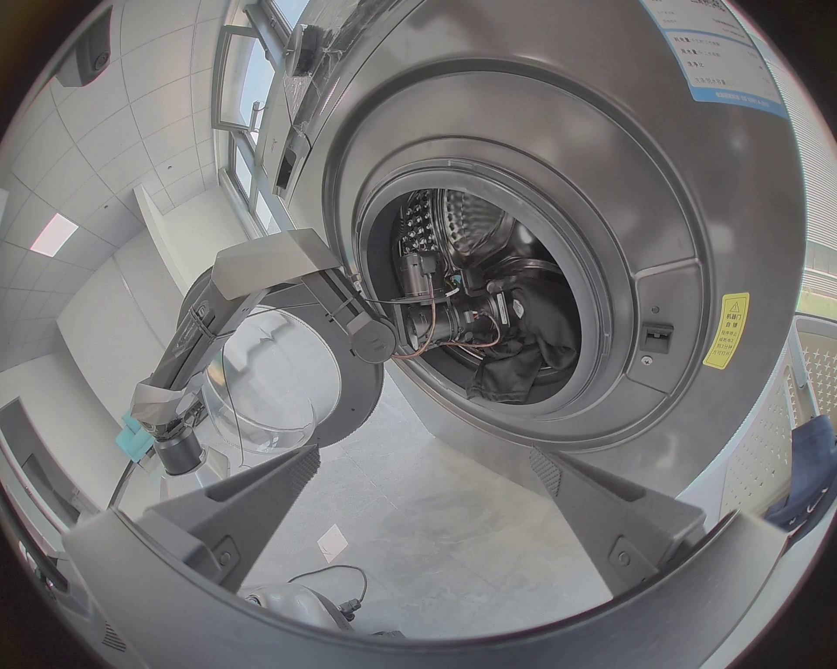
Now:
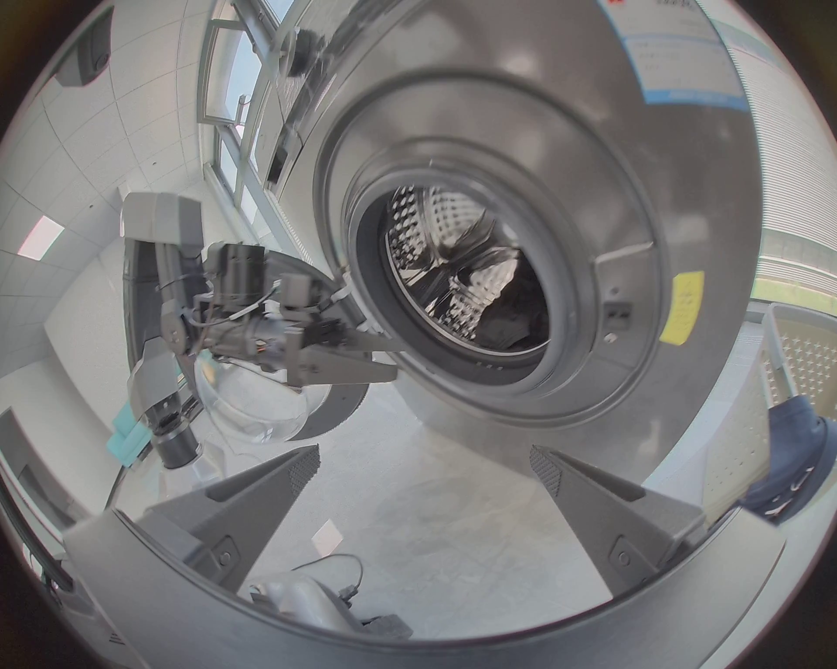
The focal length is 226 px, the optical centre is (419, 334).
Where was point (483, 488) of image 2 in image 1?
[495, 505]
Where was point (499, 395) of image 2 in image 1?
[518, 413]
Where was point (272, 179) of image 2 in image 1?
[281, 183]
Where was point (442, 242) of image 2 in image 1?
[456, 250]
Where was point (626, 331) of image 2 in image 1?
[664, 353]
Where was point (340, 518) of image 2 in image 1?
[346, 528]
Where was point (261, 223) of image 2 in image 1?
[275, 229]
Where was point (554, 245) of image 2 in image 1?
[589, 257]
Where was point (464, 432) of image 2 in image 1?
[478, 448]
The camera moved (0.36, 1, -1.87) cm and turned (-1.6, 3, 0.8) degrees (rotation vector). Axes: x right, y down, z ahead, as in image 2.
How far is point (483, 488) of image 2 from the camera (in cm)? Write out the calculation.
Same point in image 1: (495, 505)
Lens distortion: too large to triangulate
Depth: about 46.7 cm
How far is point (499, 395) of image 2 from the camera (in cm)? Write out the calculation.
Same point in image 1: (518, 413)
Lens distortion: small
Without the rotation = (518, 413) rotated by (1.6, -3, -0.8) degrees = (504, 403)
Disparity in y = 403 - 395 = 8 px, too small to triangulate
Depth: about 30.9 cm
